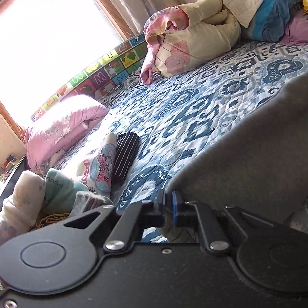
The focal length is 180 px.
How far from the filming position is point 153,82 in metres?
1.185

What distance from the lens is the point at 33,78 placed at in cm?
134.5

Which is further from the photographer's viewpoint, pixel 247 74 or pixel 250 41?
pixel 250 41

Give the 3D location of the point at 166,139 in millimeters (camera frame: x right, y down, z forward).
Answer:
(34, -39, 491)

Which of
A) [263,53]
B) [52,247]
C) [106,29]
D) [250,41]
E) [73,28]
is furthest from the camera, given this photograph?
[106,29]

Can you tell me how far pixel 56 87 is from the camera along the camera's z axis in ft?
4.843

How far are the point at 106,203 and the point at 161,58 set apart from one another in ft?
3.154

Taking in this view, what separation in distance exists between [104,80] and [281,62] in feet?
4.940

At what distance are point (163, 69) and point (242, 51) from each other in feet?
1.649

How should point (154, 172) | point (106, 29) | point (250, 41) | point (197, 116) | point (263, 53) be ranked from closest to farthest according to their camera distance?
point (154, 172), point (197, 116), point (263, 53), point (250, 41), point (106, 29)

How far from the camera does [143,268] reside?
50 millimetres

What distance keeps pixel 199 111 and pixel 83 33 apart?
1673 mm

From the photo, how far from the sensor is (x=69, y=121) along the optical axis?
104.5 centimetres

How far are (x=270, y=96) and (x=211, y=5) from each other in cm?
73.3

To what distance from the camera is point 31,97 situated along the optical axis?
139.5cm

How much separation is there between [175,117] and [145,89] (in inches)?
26.86

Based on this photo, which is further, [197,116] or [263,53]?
[263,53]

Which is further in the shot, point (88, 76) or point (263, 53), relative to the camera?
point (88, 76)

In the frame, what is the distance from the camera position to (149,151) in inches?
19.37

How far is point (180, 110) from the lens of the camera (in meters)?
0.578

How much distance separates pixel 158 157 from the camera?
0.449m

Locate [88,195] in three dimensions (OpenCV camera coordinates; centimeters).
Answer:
(-11.8, 7.3, 29.5)

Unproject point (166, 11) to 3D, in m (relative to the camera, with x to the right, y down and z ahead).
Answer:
(0.050, -0.740, 0.694)
